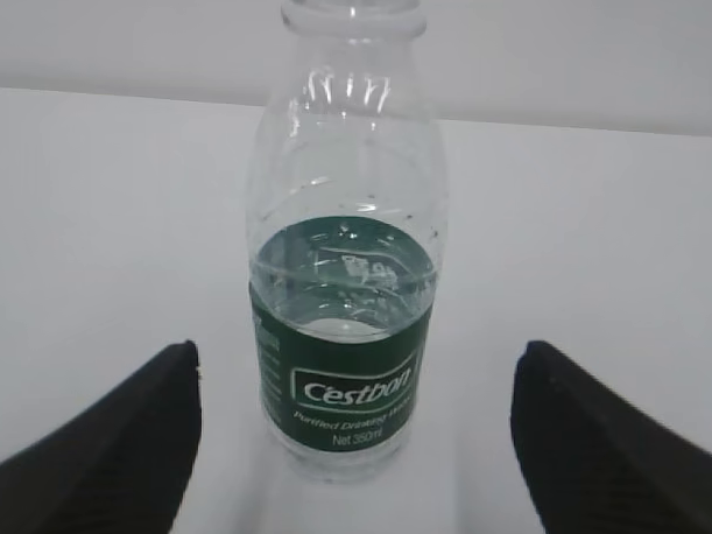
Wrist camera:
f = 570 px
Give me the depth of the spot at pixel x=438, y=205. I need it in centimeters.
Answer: 34.8 centimeters
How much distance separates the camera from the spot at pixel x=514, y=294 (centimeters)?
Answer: 29.2 centimeters
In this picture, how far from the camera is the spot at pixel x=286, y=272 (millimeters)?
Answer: 160 millimeters
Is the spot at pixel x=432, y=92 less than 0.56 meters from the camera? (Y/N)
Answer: Y
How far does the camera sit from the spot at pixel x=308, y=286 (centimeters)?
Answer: 15.8 centimeters
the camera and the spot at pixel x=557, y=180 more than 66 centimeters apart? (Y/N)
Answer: N
